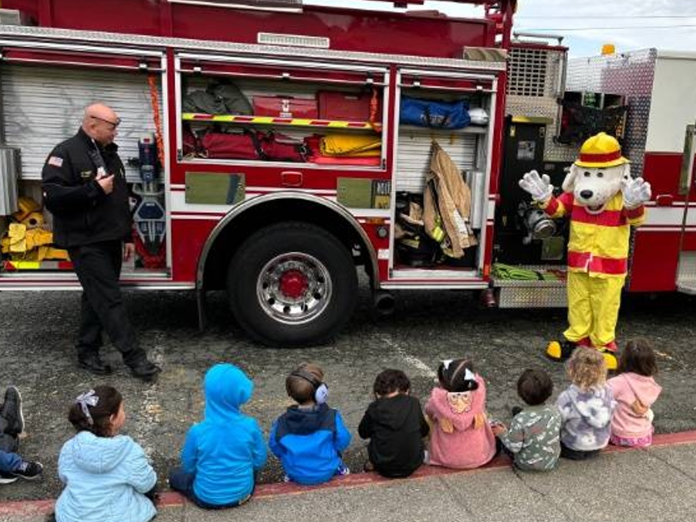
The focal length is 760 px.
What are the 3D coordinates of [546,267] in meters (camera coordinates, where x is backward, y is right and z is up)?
(-6.48, 1.72, -0.06)

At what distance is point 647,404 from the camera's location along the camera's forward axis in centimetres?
416

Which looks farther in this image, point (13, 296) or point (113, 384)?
point (13, 296)

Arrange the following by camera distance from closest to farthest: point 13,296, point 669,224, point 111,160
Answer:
1. point 111,160
2. point 669,224
3. point 13,296

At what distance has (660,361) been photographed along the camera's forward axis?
592 cm

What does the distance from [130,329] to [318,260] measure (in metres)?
1.41

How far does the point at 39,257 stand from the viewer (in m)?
5.43

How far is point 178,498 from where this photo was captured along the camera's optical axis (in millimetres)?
3562

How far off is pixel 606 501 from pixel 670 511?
0.30m

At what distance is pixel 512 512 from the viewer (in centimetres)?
350

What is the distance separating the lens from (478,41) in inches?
231

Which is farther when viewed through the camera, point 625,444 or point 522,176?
point 522,176

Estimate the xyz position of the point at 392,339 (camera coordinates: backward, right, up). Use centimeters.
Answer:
(-627, 37, -65)

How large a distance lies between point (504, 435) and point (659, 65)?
347 cm

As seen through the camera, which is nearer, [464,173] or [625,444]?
[625,444]

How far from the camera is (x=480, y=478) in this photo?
3810mm

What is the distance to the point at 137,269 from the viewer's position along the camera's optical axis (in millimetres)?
5601

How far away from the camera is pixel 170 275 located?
5533mm

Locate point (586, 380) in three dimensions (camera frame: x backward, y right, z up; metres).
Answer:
(-3.89, 1.24, -0.62)

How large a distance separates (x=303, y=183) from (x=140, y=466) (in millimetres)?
2708

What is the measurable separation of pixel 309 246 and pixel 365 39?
1625 millimetres

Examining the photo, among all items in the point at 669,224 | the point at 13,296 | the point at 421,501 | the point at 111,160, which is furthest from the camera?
the point at 13,296

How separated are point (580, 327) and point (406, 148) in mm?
1919
